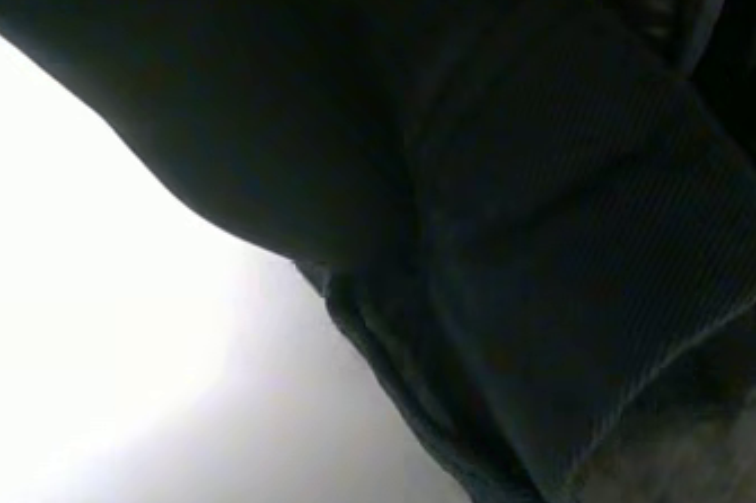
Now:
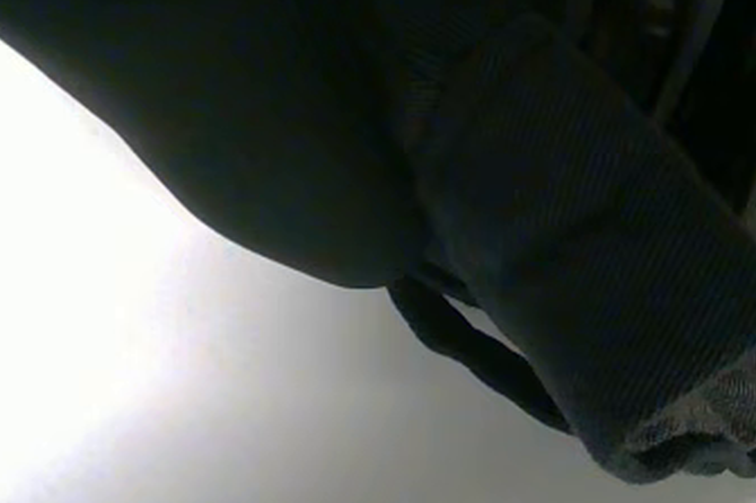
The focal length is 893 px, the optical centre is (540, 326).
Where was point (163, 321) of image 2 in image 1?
[193, 312]
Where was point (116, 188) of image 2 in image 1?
[152, 189]
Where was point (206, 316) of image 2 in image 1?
[231, 308]
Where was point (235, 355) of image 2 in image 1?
[256, 344]
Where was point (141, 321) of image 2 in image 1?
[173, 311]
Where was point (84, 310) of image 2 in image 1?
[123, 300]
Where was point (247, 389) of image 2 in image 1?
[266, 375]
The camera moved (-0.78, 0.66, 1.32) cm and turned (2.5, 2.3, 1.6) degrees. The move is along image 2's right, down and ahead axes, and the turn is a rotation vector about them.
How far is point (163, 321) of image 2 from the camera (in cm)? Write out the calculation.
In image 1: (193, 312)
Lens distortion: small
Without the rotation = (193, 312) rotated by (-2.5, -2.3, -1.6) degrees = (151, 361)
Shift in y = 361 - 321 = 40 px
Pixels from centre = 361 - 326 = 35 px
Depth = (focal length × move down - pixels from centre × move ahead) / shift = (893 × 0.66 - 35 × 1.32) / 40 = (589.38 - 46.2) / 40 = 543.18 / 40 = 13.6 cm
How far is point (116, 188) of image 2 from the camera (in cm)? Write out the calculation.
In image 1: (152, 189)
Lens distortion: small
Without the rotation = (152, 189) rotated by (-2.5, -2.3, -1.6) degrees = (108, 238)
Shift in y = 238 - 188 = 50 px
Pixels from centre = 238 - 326 = -88 px
Depth = (focal length × move down - pixels from centre × move ahead) / shift = (893 × 0.66 - (-88) × 1.32) / 50 = (589.38 - (-116.16)) / 50 = 705.54 / 50 = 14.1 cm
